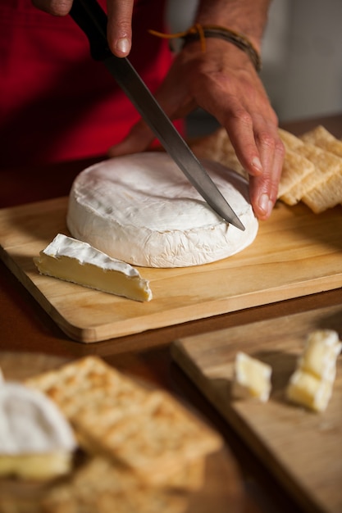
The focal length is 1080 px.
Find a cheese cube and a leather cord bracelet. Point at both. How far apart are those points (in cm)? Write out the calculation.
Cheese cube: at (251, 378), depth ≈ 60.0 cm
Leather cord bracelet: at (218, 34), depth ≈ 91.7 cm
Difference across the image ≈ 25.8 cm
Depth difference = 91.7 − 60.0 = 31.7 cm
Straight-line distance = √(difference across the image² + depth difference²) = √(25.8² + 31.7²) = 40.9 cm
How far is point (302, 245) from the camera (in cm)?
78.0
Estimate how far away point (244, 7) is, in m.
0.960
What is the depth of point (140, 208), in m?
0.753
